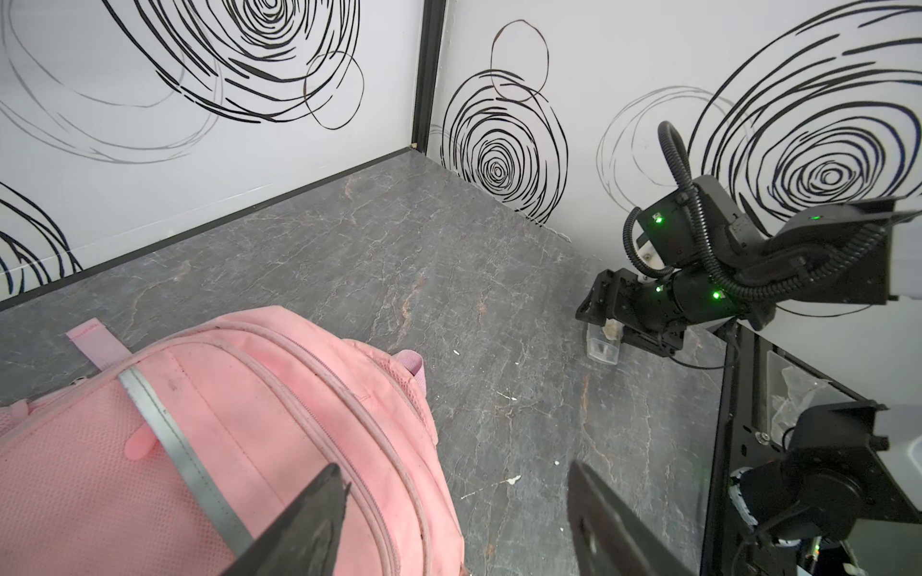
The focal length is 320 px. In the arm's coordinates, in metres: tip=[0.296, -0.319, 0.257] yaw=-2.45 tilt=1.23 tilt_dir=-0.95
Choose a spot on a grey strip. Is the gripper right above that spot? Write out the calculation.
Grey strip: at (139, 389)
Spot straight below the gripper: (411, 552)
Offset right in the picture: about -0.173 m
Offset up in the picture: about 0.070 m
Picture right, in the arm's axes = (cos(yaw), sin(yaw)) = (cos(-2.45), sin(-2.45)) = (-0.770, -0.638)
Picture up, in the arm's axes = (-sin(yaw), cos(yaw)) = (0.638, -0.770)
Move = offset right * picture right + offset up * picture up = -0.173 * (-0.770, -0.638) + 0.070 * (0.638, -0.770) = (0.178, 0.056) m
New position = tip + move = (0.296, -0.319) + (0.178, 0.056) = (0.474, -0.263) m
Distance to move = sqrt(0.178^2 + 0.056^2) = 0.187 m
Lined up (within 0.02 m)? 0.187 >= 0.02, so no
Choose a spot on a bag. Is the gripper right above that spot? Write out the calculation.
Bag: at (158, 461)
Spot straight below the gripper: (411, 552)
Offset right in the picture: about -0.152 m
Offset up in the picture: about 0.038 m
Picture right, in the arm's axes = (cos(yaw), sin(yaw)) = (cos(-2.45), sin(-2.45)) = (-0.770, -0.638)
Picture up, in the arm's axes = (-sin(yaw), cos(yaw)) = (0.638, -0.770)
Move = offset right * picture right + offset up * picture up = -0.152 * (-0.770, -0.638) + 0.038 * (0.638, -0.770) = (0.141, 0.068) m
New position = tip + move = (0.296, -0.319) + (0.141, 0.068) = (0.437, -0.251) m
Distance to move = sqrt(0.141^2 + 0.068^2) = 0.157 m
Lined up (within 0.02 m)? 0.157 >= 0.02, so no
